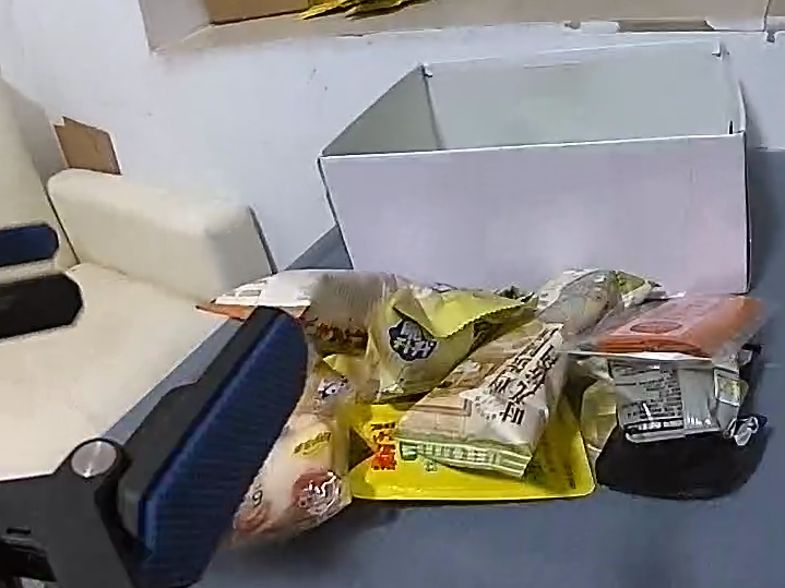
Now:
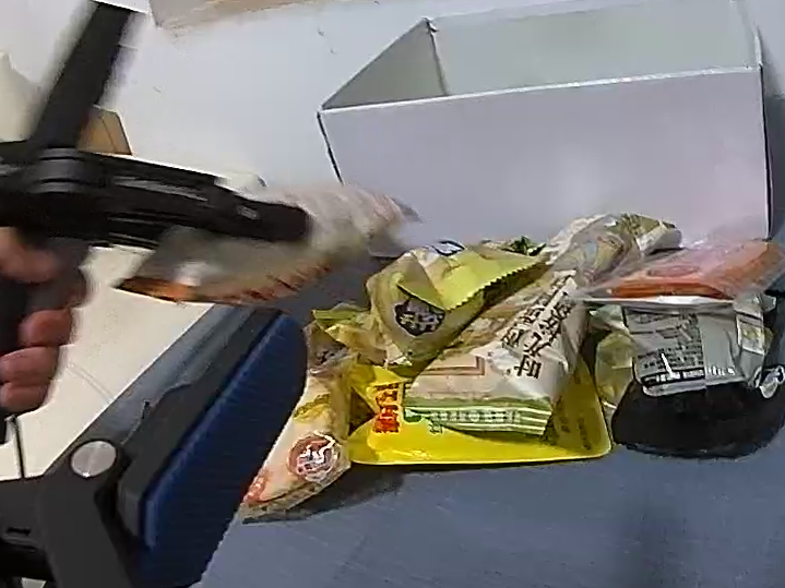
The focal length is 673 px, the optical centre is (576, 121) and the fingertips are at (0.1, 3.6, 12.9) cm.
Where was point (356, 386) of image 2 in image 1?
[354, 425]
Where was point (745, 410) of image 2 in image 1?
[720, 457]
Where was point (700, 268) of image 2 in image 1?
[680, 325]
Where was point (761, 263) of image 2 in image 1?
[738, 320]
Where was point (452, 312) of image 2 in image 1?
[444, 341]
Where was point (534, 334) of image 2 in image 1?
[520, 382]
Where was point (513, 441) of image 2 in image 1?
[501, 479]
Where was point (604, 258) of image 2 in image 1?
[590, 312]
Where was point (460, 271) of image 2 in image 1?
[452, 305]
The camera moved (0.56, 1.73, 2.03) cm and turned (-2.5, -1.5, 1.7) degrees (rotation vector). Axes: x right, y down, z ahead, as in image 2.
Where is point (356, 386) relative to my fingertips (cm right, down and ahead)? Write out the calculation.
Same point in image 1: (354, 425)
Lens distortion: too large to triangulate
Estimated depth: about 31.4 cm
Right of the camera: about -11.3 cm
Down from the camera: about 13.7 cm
From the fingertips = (right, down, depth) - fingertips = (-11.3, 13.7, 31.4) - (0.1, 3.6, 12.9) = (-11.4, 10.1, 18.5) cm
Between the fingers? no
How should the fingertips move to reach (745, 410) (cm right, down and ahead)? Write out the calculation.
Same point in image 1: (720, 457)
Lens distortion: too large to triangulate
Estimated depth: about 26.5 cm
Right of the camera: about 7.3 cm
Down from the camera: about 12.5 cm
From the fingertips = (right, down, depth) - fingertips = (7.3, 12.5, 26.5) - (0.1, 3.6, 12.9) = (7.2, 8.9, 13.6) cm
Between the fingers? no
